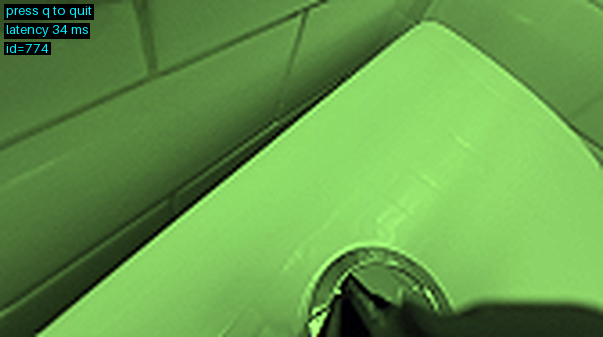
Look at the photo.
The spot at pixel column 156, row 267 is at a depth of 21.7 cm.
